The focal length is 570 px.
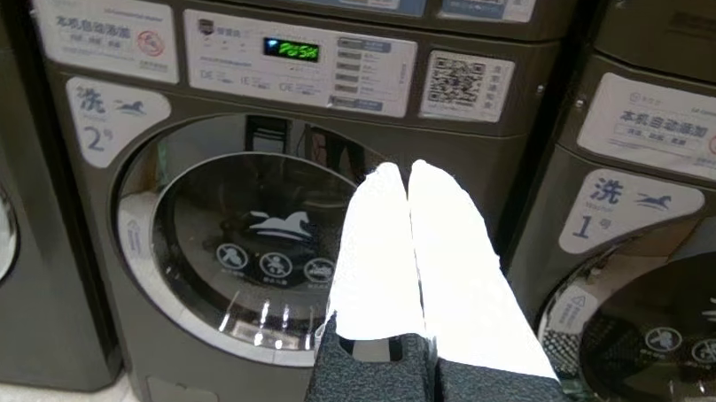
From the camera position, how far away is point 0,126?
85.9 cm

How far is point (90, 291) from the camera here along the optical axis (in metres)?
1.136

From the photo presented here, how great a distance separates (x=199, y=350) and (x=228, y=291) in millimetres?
180

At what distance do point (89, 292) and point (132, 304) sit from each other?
125mm

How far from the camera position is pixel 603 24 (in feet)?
2.159

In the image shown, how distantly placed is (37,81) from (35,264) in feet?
1.219

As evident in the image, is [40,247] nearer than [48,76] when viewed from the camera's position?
No

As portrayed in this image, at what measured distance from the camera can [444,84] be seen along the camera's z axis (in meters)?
0.716

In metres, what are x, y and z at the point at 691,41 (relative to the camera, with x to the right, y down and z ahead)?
(0.363, -0.174, 0.625)

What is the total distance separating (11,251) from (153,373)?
15.09 inches

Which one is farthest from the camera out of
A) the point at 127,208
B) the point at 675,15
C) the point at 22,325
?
the point at 22,325

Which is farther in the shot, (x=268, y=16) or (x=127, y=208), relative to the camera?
(x=127, y=208)

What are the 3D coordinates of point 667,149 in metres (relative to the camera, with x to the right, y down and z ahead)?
(0.382, -0.064, 0.709)

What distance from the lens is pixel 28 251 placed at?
1.022m

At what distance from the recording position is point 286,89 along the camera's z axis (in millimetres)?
737

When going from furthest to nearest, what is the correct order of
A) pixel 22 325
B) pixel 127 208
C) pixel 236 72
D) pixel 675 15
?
pixel 22 325 → pixel 127 208 → pixel 236 72 → pixel 675 15

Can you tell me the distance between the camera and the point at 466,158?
2.592 feet

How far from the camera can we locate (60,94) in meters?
0.797

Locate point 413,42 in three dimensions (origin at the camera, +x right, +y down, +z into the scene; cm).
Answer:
(6.5, -18.6, 68.2)

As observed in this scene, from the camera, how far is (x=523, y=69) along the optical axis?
2.297 ft

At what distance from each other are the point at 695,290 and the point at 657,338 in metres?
0.119

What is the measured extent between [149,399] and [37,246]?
1.529 ft

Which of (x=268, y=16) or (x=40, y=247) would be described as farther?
(x=40, y=247)
